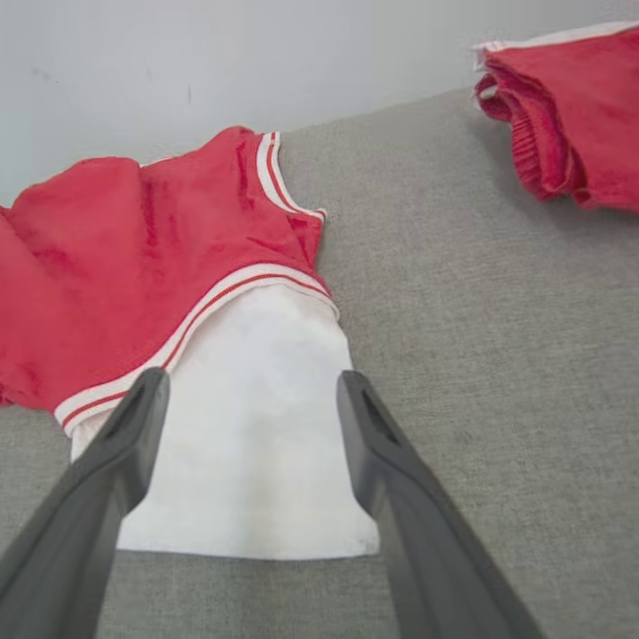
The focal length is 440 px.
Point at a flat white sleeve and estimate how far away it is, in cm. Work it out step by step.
Location: (249, 461)
Edges: (247, 558), (265, 284)
Apparent size = sqrt((265 - 247)^2 + (558 - 284)^2) = 275 px
Physical size ≈ 10.8 cm
Distance = focal length * physical size / apparent size = 440 * 10.8 / 275 = 17.3 cm
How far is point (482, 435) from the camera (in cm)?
16.2
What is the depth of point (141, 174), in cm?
34.3
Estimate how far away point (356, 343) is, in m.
0.202
